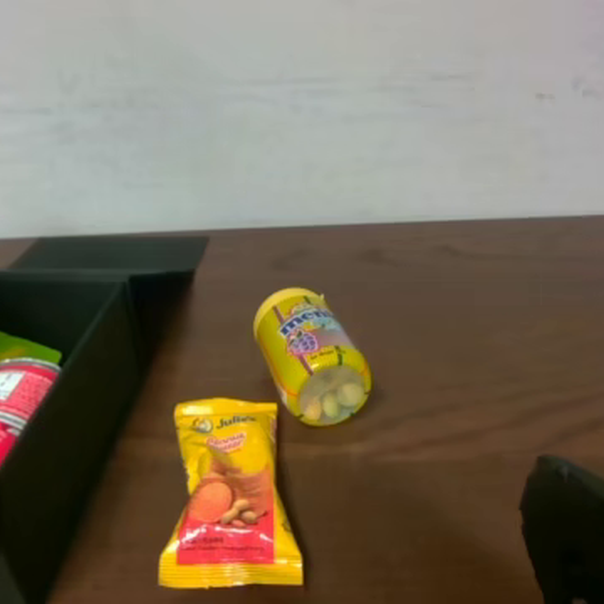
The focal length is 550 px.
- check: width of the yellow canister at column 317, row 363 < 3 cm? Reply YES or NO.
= NO
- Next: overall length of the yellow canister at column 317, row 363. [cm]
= 9.6
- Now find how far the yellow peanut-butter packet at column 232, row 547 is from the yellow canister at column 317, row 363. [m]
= 0.110
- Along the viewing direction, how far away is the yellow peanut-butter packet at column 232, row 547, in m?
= 0.249
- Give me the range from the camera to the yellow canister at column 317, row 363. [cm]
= 31.2
